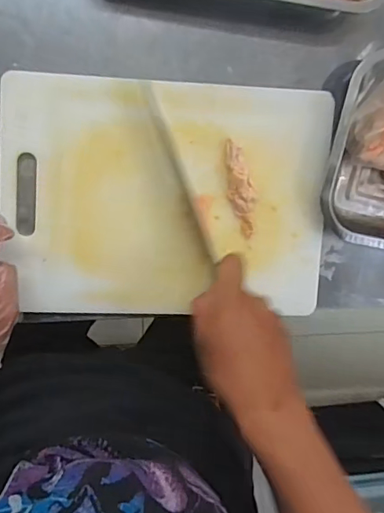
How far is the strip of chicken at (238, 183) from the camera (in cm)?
51.7
